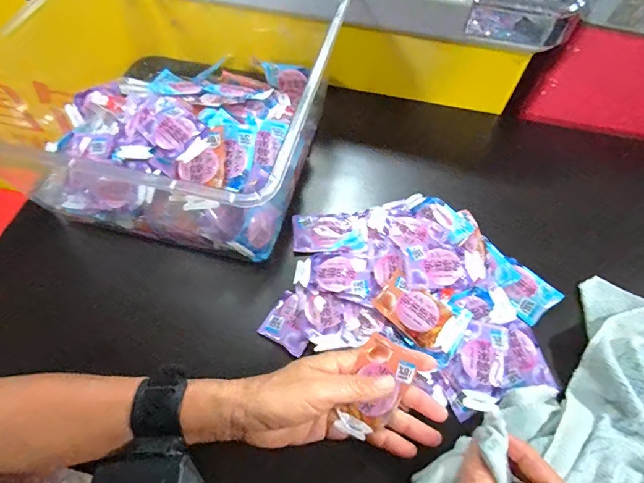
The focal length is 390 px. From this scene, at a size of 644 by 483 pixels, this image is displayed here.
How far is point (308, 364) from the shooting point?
29.4 centimetres

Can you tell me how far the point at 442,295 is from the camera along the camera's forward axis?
1.216 ft

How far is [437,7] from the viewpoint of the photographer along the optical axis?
413 mm

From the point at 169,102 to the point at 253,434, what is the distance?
319 mm

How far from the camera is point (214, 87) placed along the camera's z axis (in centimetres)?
45.9

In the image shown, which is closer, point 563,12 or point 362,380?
point 362,380

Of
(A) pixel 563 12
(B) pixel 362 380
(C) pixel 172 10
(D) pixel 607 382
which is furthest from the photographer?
(C) pixel 172 10

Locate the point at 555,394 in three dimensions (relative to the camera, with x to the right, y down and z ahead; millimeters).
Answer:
(203, 133, 334)

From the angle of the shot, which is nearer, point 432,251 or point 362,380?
point 362,380

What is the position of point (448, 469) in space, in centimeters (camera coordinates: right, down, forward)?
(8.9, 16.1, 27.2)

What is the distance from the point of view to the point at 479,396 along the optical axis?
1.078 ft

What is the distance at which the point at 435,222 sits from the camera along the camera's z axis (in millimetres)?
403

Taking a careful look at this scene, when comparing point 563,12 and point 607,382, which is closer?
point 607,382

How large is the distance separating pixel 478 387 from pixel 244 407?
0.654 feet

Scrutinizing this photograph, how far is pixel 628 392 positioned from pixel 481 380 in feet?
0.37

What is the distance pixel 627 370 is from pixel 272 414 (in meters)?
0.30

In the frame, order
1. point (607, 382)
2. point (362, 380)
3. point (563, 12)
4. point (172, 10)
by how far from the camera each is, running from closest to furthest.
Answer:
point (362, 380)
point (607, 382)
point (563, 12)
point (172, 10)

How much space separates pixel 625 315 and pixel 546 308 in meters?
0.07

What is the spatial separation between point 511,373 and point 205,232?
307mm

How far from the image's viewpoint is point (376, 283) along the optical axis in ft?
1.22

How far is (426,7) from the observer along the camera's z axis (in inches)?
16.39

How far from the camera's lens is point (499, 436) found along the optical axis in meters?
0.27

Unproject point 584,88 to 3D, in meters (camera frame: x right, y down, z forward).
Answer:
(0.346, -0.202, 0.508)
